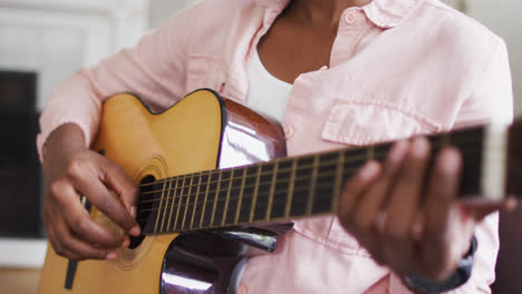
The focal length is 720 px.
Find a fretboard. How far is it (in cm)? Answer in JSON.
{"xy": [278, 187], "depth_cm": 81.5}
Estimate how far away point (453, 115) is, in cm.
95.4
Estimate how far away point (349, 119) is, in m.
1.01
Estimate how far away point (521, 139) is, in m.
0.64
